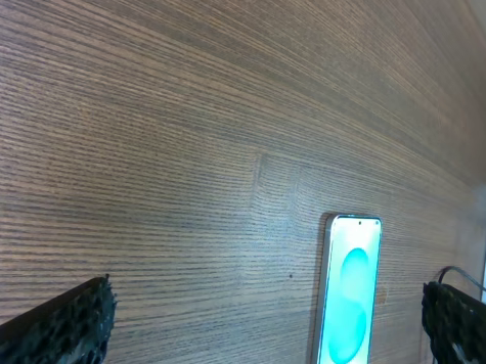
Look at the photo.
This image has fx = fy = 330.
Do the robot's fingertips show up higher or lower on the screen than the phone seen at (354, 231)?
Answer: Lower.
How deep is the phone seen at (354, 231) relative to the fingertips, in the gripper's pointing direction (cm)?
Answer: 15.0cm.
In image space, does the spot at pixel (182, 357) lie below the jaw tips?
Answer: Yes.
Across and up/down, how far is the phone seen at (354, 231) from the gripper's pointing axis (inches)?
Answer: Right 2.5in and down 3.2in.
